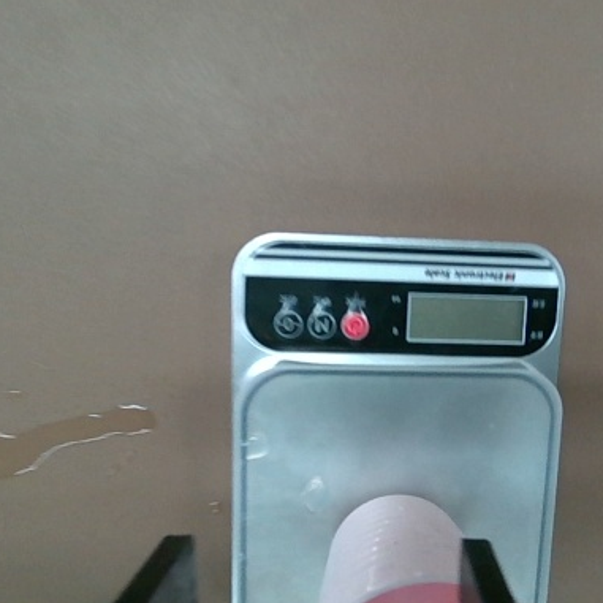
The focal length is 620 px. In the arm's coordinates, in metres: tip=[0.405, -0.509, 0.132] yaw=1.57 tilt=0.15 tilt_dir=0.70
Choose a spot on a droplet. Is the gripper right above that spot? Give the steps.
Droplet: pixel (317, 493)
Spot straight below the gripper: (318, 430)
Gap right in the picture ~ -0.002 m
Gap up in the picture ~ -0.027 m
Picture right, in the arm's axes = (cos(yaw), sin(yaw)) = (cos(1.57), sin(1.57)) = (0.001, 1.000)
Picture up, in the arm's axes = (-sin(yaw), cos(yaw)) = (-1.000, 0.001)
Move = gap right * picture right + gap up * picture up = -0.002 * (0.001, 1.000) + (-0.027) * (-1.000, 0.001) = (0.027, -0.002) m
New position = tip + move = (0.405, -0.509) + (0.027, -0.002) = (0.432, -0.511) m
Distance to move = sqrt(0.027**2 + (-0.002)**2) = 0.027 m
Lined up (within 0.02 m)? 0.027 >= 0.02, so no
